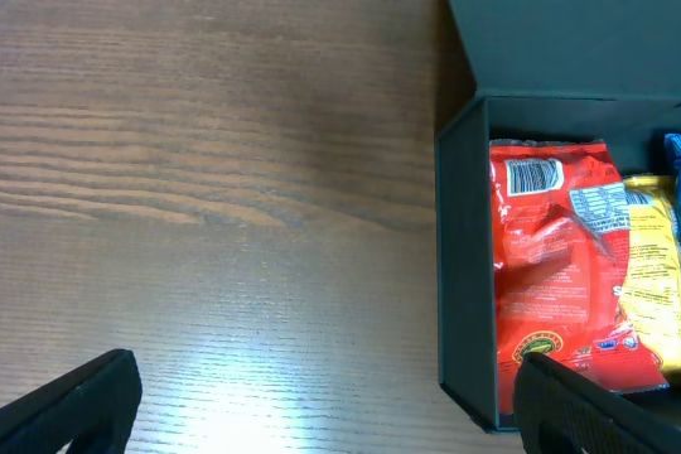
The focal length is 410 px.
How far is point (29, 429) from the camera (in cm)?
6.2
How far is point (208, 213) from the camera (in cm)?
29.2
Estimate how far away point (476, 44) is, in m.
0.244
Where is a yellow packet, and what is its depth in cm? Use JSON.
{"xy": [655, 298], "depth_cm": 25.1}
